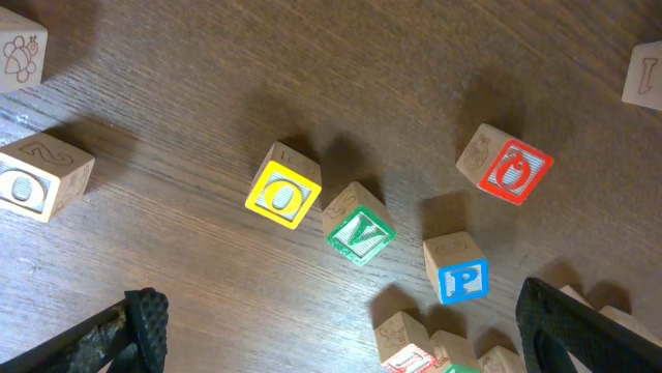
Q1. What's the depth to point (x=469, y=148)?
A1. About 195 mm

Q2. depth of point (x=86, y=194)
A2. About 200 mm

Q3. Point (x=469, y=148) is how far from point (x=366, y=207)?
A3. About 72 mm

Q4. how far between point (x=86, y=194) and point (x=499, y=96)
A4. About 247 mm

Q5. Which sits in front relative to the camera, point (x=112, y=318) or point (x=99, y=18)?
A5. Point (x=112, y=318)

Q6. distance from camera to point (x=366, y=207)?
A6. About 180 mm

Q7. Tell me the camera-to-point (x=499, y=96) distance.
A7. About 187 mm

